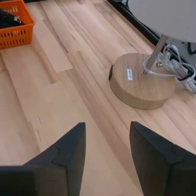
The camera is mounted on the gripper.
lateral gap from the fingertips to the orange basket located at (1, 33) - 21 cm to the left
the orange basket located at (1, 33) forward distance from tips along the gripper's axis - 30 cm
the orange basket located at (1, 33) up/down offset (gripper frame) - 6 cm up
